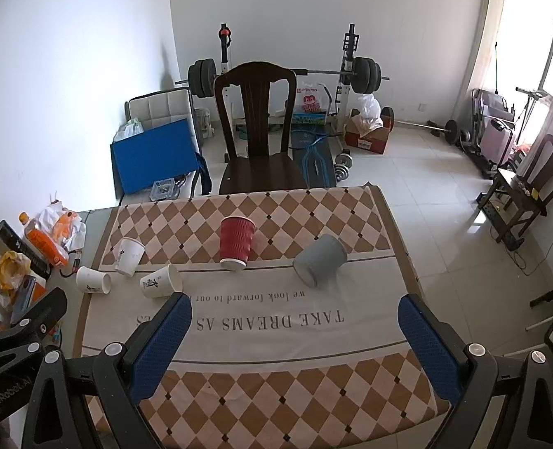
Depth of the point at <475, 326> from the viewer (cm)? That's 108.3 centimetres.
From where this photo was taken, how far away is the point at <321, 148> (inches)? Depth: 74.7 inches.
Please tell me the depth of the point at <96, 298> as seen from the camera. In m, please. Roughly 0.552 metres from the viewpoint.
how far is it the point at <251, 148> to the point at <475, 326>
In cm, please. About 171.9 centimetres apart.
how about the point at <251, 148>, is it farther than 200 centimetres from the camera No.
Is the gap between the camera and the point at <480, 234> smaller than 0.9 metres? No.
